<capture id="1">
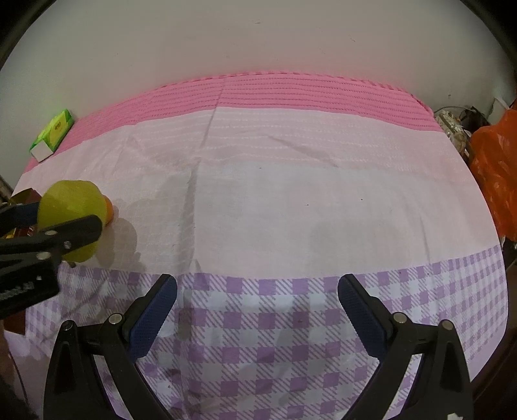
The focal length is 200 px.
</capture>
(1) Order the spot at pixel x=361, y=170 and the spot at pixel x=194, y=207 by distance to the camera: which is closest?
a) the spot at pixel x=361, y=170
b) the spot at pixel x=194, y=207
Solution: b
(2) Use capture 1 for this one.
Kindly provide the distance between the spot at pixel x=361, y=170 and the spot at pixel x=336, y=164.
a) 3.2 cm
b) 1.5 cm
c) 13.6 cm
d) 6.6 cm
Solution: a
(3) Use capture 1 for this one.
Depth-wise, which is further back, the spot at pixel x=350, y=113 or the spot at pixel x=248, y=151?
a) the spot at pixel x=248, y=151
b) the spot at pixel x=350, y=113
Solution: b
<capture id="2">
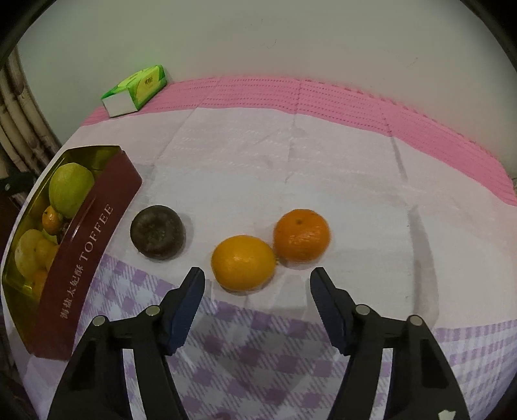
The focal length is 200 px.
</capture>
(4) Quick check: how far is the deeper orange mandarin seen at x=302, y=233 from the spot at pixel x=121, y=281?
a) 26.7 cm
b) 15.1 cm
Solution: b
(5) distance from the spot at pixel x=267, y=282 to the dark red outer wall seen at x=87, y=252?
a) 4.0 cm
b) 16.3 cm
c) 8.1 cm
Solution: b
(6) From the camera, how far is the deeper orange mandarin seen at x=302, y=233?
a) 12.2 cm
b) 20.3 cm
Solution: a
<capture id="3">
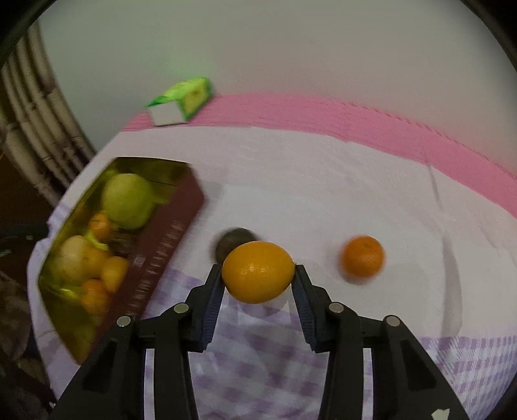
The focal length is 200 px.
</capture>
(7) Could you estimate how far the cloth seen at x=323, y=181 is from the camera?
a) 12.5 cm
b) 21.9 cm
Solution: b
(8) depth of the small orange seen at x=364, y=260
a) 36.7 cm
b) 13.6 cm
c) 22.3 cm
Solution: b
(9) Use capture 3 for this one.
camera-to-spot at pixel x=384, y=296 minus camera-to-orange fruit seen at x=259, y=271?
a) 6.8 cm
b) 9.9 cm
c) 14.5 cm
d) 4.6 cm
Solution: d
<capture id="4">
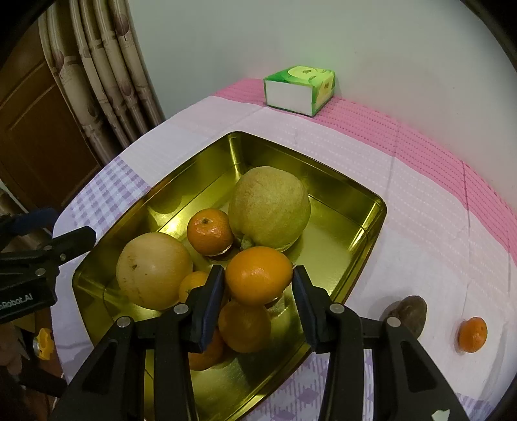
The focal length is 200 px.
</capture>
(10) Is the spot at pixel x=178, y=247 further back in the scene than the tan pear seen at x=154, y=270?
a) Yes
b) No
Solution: a
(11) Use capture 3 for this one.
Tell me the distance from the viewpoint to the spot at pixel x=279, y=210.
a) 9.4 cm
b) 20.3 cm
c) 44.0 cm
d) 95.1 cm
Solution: b
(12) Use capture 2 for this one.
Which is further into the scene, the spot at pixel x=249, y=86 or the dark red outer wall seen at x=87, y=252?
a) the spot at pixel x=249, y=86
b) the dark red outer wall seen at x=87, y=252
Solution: a
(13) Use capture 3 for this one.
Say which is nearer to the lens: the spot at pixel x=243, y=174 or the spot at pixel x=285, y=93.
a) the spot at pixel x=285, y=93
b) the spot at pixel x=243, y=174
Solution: b
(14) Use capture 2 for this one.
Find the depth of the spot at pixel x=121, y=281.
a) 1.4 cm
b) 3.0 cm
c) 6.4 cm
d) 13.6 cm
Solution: d
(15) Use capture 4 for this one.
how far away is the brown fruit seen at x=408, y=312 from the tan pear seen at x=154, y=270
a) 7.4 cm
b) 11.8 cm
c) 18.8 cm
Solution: c
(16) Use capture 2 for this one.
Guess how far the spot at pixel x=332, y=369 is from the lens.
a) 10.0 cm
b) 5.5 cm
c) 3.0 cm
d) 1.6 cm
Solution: a
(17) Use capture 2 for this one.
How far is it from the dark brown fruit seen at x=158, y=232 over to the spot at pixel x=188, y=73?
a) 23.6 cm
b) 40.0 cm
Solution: b
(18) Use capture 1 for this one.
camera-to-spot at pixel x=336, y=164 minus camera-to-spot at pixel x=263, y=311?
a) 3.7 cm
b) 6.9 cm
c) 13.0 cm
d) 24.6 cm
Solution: b
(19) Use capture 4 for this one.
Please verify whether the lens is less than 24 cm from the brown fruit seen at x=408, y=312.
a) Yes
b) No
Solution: a
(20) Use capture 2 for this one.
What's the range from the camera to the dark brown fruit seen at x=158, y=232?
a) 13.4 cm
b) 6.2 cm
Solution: a
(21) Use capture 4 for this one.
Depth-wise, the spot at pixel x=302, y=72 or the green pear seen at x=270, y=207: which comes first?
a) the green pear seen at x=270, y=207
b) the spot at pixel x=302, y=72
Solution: a
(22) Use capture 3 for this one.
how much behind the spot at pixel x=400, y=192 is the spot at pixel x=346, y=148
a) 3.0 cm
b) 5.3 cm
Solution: b
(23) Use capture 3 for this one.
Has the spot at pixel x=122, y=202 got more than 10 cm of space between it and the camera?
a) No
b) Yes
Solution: b
